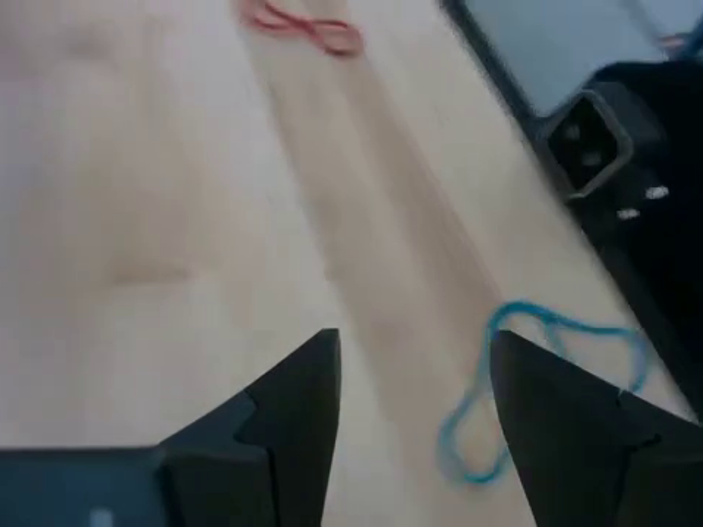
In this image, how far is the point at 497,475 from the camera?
0.189 metres

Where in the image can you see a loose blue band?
(526, 308)

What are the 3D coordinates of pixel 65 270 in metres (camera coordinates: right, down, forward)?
(-0.118, 0.003, 0.200)

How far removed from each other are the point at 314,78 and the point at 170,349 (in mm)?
168

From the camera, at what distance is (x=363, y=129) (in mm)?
260

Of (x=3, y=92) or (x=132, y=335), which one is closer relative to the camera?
(x=132, y=335)

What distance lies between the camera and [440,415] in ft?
0.645

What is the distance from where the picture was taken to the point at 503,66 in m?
0.303

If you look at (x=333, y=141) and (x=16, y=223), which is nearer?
(x=16, y=223)

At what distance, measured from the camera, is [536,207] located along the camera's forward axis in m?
0.255

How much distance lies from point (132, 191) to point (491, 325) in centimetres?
17.7

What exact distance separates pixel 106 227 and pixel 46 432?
0.085 metres

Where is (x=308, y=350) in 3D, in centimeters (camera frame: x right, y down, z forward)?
(-0.8, 1.7, 9.4)

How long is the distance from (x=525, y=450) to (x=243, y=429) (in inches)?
2.12

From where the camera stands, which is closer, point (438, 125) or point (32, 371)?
point (32, 371)

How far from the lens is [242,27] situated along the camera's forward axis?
0.280 meters

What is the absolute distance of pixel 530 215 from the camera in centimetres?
25.2

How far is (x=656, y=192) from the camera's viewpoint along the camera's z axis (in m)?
0.239
